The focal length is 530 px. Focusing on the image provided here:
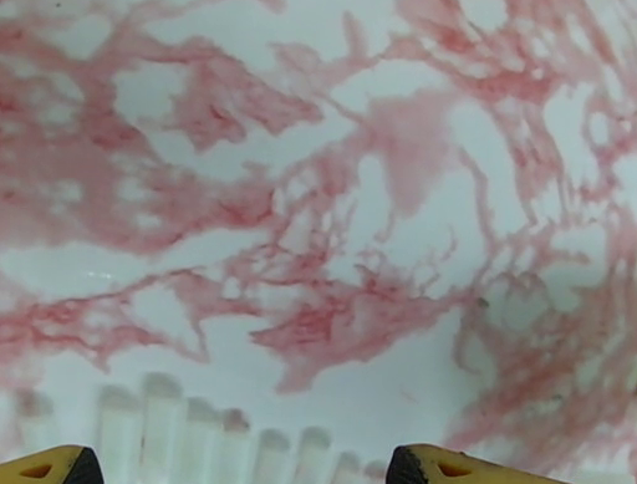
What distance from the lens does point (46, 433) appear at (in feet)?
0.55

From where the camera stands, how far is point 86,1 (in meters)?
0.18

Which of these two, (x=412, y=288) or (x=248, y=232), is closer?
(x=248, y=232)

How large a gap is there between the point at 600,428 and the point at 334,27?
1.099ft

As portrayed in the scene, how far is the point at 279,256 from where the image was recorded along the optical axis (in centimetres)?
21.5

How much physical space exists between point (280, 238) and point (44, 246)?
0.09 m

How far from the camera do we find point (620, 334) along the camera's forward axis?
34.6 cm

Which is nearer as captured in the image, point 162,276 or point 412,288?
point 162,276

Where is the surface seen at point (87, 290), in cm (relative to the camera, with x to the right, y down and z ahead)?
(-8.3, 1.8, 17.8)

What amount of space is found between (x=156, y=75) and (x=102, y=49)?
0.079 feet

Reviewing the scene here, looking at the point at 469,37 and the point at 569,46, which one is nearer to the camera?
the point at 469,37

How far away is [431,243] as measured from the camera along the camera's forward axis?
253mm

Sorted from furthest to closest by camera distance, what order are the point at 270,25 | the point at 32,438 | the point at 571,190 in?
1. the point at 571,190
2. the point at 270,25
3. the point at 32,438

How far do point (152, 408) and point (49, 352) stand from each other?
45 millimetres

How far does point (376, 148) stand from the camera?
0.787ft

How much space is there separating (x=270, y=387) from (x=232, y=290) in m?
0.04

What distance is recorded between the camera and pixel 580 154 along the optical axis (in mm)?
324

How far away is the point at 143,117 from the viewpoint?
190 mm

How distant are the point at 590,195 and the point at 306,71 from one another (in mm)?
225

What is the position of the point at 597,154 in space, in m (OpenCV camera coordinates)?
(0.205, -0.059, 0.336)

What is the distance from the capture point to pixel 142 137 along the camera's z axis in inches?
7.47

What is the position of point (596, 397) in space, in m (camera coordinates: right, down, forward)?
(0.207, 0.114, 0.330)

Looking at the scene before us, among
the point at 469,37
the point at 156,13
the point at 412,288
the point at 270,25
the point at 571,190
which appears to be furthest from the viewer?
the point at 571,190
